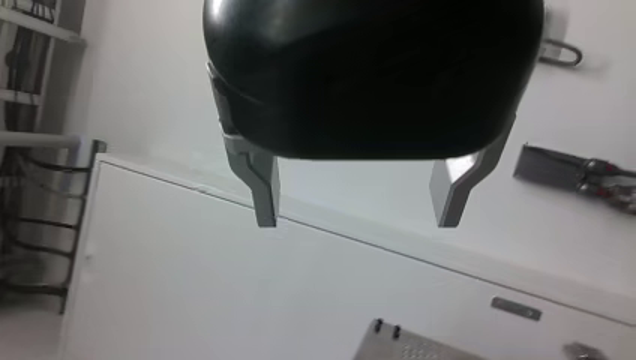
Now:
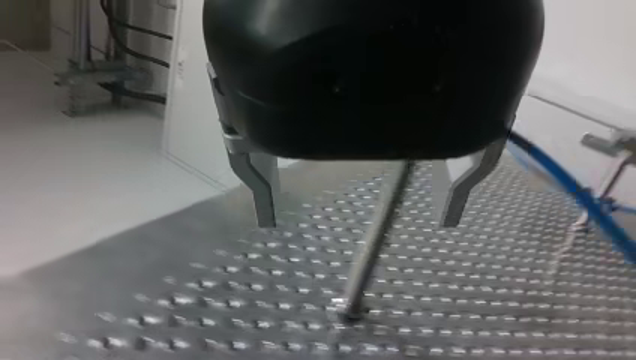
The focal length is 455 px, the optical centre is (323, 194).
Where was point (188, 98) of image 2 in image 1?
[95, 292]
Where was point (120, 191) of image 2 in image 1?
out of view
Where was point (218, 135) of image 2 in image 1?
[131, 329]
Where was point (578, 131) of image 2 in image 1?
[487, 294]
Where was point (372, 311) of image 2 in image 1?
out of view
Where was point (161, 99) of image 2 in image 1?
[57, 291]
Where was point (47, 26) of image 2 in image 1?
out of view
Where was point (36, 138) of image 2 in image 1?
out of view
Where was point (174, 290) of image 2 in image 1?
out of view
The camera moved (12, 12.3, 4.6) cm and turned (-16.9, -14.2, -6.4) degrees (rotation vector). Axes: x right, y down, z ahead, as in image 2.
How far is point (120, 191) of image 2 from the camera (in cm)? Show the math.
In image 1: out of view, so can't triangulate
Estimated depth ≈ 147.1 cm
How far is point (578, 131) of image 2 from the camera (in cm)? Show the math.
In image 1: (487, 294)
Lens distortion: small
Corrected for the turn = (487, 294) rotated by (16.9, 14.2, 6.4) degrees = (617, 188)
Shift in y = 188 − 131 = 57 px
Pixels from centre = 188 − 194 = -6 px
Depth = (focal length × move down − pixels from centre × move ahead) / shift = (455 × 12.3 − (-6) × 4.6) / 57 = (5596.5 − (-27.6)) / 57 = 5624.1 / 57 = 98.7 cm
